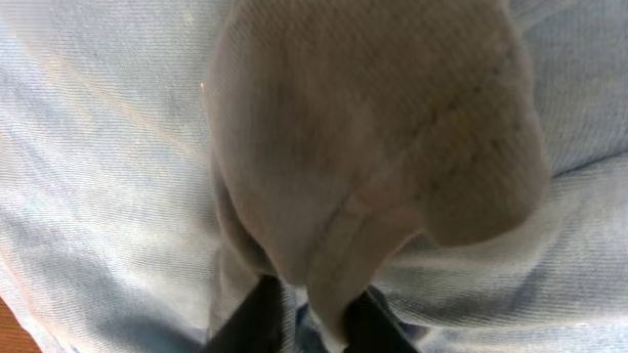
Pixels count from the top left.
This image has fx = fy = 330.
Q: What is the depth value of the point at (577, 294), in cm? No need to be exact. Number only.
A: 7
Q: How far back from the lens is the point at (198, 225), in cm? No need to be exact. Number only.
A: 10
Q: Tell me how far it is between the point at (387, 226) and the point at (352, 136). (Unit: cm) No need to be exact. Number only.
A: 2
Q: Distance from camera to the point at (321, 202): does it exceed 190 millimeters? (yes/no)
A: No.
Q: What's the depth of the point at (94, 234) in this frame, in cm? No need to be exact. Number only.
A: 11
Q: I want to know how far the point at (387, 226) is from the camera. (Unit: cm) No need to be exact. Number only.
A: 8
